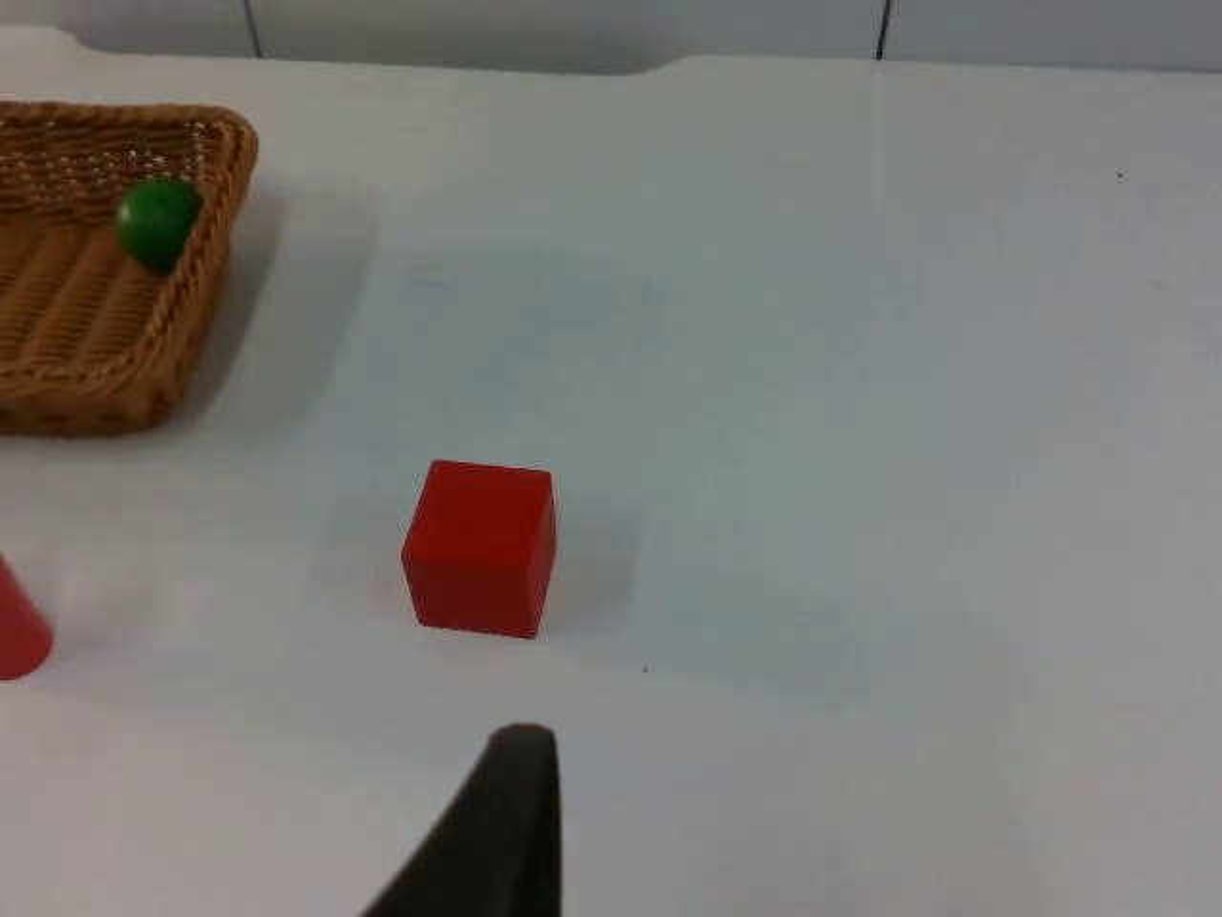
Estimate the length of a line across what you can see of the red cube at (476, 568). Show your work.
Physical span ≈ 6.6 cm
Opposite edges: (469, 632), (489, 465)
Span in pixels = √((489 − 469)² + (632 − 465)²) = 168 px
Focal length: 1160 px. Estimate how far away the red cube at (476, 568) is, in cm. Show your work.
Distance from the camera = focal length × physical span ÷ span in pixels = 1160 × 6.6 ÷ 168 = 45.6 cm
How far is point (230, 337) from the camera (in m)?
0.58
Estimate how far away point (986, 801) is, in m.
0.41
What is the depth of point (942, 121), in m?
0.69
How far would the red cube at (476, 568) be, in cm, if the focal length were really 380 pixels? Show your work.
Distance from the camera = focal length × physical span ÷ span in pixels = 380 × 6.6 ÷ 168 = 14.9 cm
